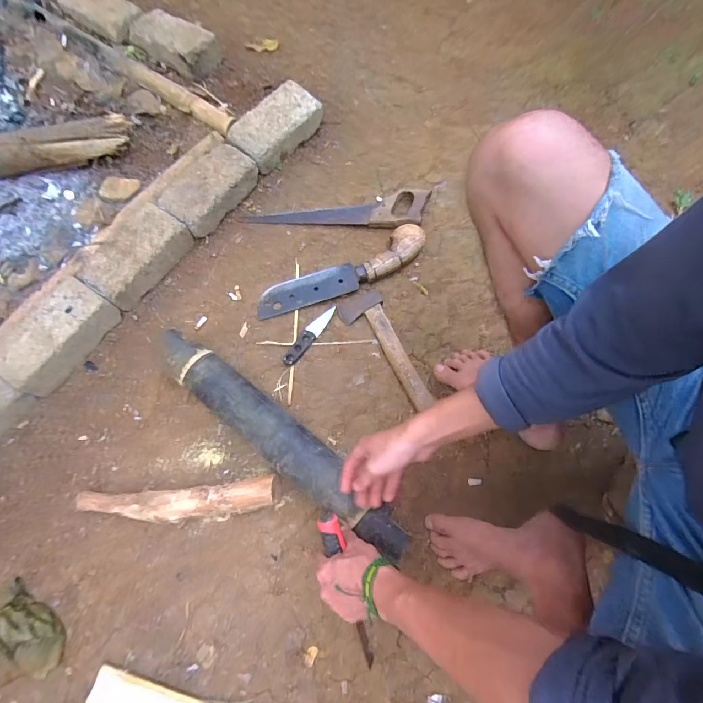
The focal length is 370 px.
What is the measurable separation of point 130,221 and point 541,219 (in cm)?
76.6

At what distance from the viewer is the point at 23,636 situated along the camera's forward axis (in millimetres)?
568

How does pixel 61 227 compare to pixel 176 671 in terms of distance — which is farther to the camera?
pixel 61 227

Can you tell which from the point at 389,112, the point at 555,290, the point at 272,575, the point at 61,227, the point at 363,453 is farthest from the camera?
the point at 389,112

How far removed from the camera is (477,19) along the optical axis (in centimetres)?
107.7

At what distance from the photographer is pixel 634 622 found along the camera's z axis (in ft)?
1.12

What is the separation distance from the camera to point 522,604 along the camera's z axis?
1.916ft

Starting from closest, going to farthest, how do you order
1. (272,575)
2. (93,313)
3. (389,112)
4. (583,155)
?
(583,155) < (272,575) < (93,313) < (389,112)

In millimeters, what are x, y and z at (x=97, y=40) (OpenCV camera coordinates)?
(-654, -800, 960)

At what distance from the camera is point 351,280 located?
76.6 centimetres

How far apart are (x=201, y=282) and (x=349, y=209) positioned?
358mm

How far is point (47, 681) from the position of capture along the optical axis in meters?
0.57

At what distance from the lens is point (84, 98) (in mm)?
908

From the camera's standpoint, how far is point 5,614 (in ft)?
1.92

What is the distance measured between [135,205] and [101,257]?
0.452 feet

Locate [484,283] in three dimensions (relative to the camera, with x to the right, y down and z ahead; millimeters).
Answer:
(270, -139, 761)

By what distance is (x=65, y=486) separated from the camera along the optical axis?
673 mm

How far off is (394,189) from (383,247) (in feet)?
0.51

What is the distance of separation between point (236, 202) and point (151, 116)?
0.33 m

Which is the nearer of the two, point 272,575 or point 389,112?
point 272,575

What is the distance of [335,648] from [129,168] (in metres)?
1.06

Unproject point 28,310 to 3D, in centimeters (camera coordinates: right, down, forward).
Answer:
(-61.4, -7.8, 70.9)

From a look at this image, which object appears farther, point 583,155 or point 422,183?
point 422,183
